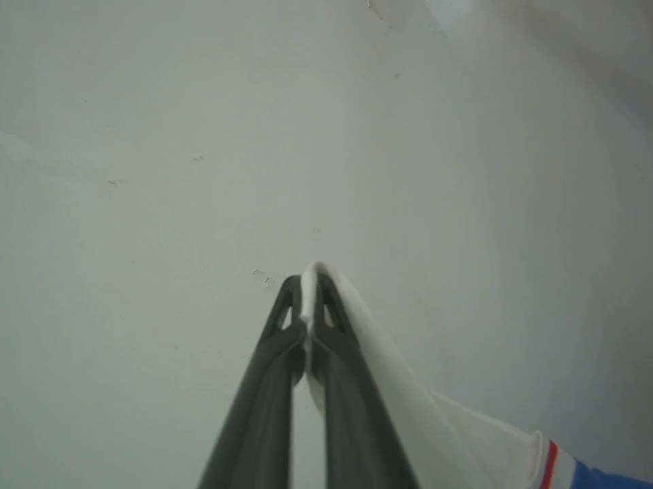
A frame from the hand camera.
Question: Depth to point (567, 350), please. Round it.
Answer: Roughly 37 centimeters.

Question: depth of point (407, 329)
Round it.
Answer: I'd estimate 34 centimeters.

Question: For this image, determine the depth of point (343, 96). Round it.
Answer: I'd say 37 centimeters.

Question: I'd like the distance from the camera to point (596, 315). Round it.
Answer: I'd estimate 37 centimeters.

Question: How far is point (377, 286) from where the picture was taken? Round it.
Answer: It's about 33 centimeters away.

